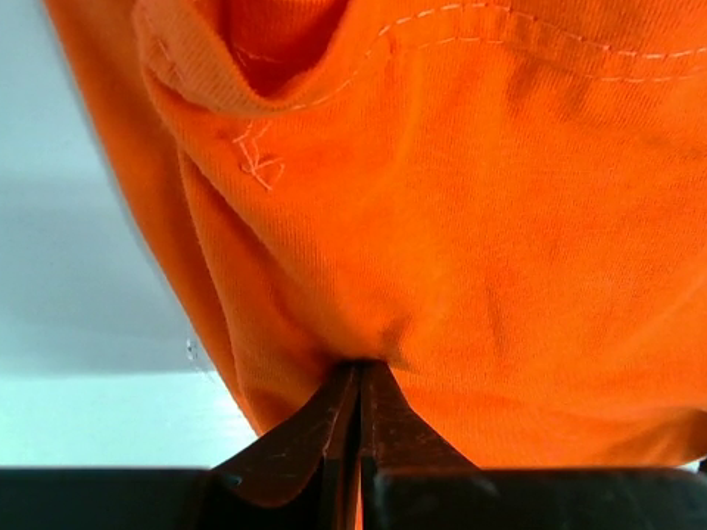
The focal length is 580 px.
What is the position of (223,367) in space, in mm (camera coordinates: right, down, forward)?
(-29, 23, 129)

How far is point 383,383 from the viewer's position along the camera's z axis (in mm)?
121

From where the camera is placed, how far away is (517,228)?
117 millimetres

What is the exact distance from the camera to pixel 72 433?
141 millimetres

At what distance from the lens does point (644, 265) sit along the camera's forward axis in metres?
0.124

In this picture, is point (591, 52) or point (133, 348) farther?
point (133, 348)

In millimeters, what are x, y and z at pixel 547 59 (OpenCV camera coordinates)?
(34, -36, 101)

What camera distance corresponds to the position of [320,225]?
106 mm

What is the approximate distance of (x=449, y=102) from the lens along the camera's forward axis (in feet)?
0.340

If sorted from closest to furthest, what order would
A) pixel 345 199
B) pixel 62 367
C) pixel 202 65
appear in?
pixel 202 65 < pixel 345 199 < pixel 62 367

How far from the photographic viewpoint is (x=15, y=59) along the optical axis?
93mm

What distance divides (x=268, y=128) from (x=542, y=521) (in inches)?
3.17

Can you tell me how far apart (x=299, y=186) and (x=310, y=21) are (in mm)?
27

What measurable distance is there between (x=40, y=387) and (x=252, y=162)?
3.01 inches

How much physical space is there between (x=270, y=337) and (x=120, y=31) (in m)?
0.062

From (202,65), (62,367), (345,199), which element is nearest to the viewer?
(202,65)

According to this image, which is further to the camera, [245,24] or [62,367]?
[62,367]

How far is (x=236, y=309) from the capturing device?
117mm

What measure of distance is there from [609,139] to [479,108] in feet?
0.089

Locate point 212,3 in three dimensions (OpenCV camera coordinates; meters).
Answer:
(-0.020, -0.037, 0.087)

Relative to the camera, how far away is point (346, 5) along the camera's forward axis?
0.289 ft

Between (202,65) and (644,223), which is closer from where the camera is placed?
(202,65)
